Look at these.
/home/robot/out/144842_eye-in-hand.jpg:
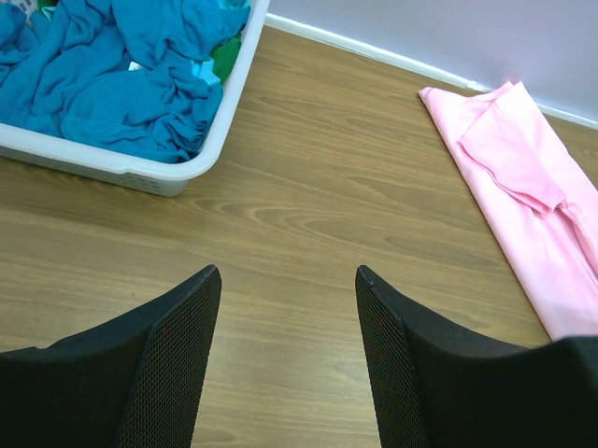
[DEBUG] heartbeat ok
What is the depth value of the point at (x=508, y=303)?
42.9cm or so.

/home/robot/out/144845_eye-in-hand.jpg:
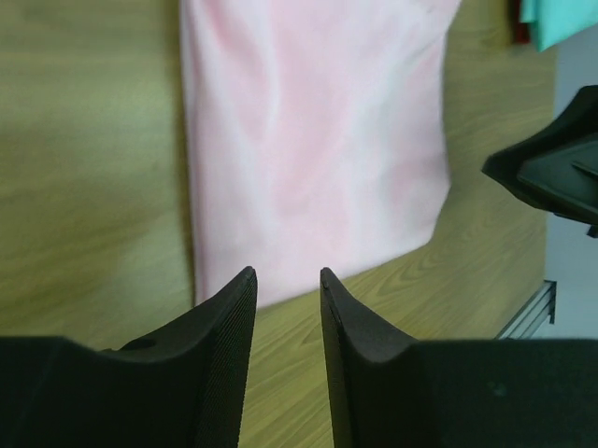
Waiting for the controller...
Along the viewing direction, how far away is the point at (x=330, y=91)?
24.2cm.

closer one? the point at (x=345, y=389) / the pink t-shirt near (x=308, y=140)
The closer one is the point at (x=345, y=389).

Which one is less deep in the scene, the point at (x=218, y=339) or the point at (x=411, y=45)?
The point at (x=218, y=339) is the nearer one.

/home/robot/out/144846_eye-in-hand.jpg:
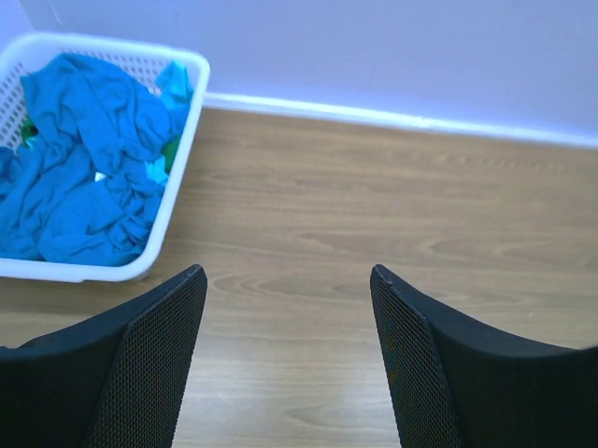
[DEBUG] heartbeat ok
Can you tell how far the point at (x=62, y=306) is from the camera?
Depth: 42.4cm.

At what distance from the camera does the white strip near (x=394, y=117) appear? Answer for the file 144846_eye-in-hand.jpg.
About 65.0cm from the camera.

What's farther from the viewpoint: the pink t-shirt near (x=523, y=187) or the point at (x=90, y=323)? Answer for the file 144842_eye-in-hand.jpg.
The pink t-shirt near (x=523, y=187) is the farther one.

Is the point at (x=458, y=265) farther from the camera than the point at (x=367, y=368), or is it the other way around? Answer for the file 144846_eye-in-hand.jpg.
The point at (x=458, y=265) lies farther out.

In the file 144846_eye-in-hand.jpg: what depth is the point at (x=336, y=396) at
Somewhere near 40.8cm.

